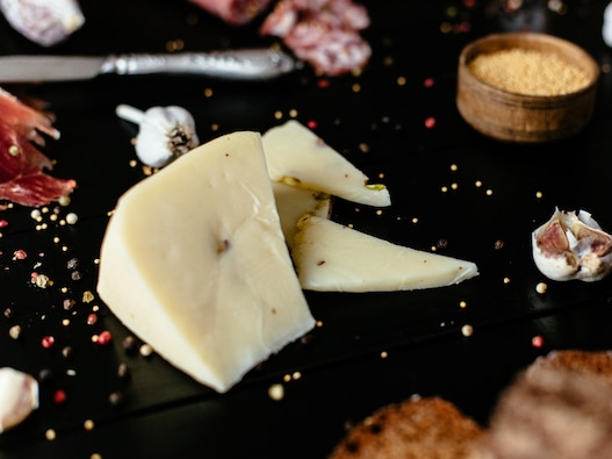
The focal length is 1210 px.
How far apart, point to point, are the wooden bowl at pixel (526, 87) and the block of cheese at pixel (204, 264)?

approx. 214 mm

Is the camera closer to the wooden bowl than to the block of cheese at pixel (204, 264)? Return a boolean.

false

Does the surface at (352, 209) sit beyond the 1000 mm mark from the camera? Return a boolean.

false

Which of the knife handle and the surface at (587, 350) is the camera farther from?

the knife handle

